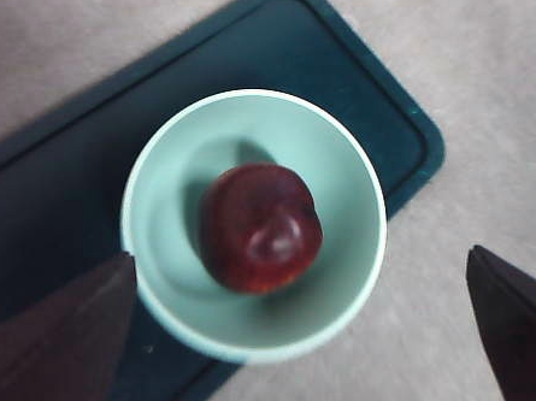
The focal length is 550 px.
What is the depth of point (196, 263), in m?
0.288
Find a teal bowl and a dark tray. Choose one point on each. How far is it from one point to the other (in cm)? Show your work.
Teal bowl: pixel (166, 171), depth: about 27.3 cm
Dark tray: pixel (24, 199), depth: about 27.7 cm
Difference across the image: about 7.3 cm
Depth difference = 27.7 - 27.3 = 0.4 cm
Distance = sqrt(difference across the image^2 + depth difference^2) = sqrt(7.3^2 + 0.4^2) = 7.3 cm
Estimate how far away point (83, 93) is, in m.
0.303
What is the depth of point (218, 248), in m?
0.248
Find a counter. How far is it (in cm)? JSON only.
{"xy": [535, 12], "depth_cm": 41.8}
